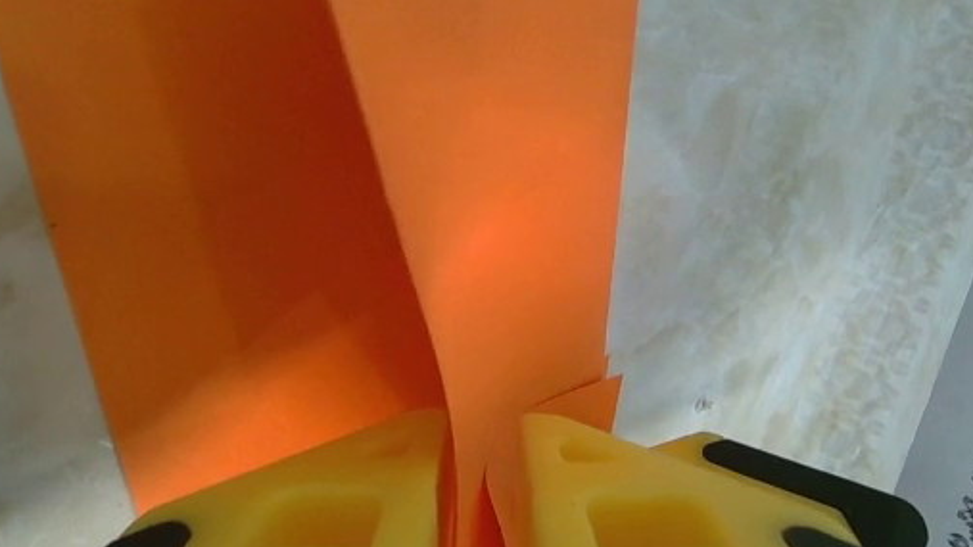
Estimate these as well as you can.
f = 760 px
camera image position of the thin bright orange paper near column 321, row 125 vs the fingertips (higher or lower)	higher
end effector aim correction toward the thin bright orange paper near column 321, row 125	left: 2.1cm; up: 3.6cm
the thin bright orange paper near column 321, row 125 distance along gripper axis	1.8cm
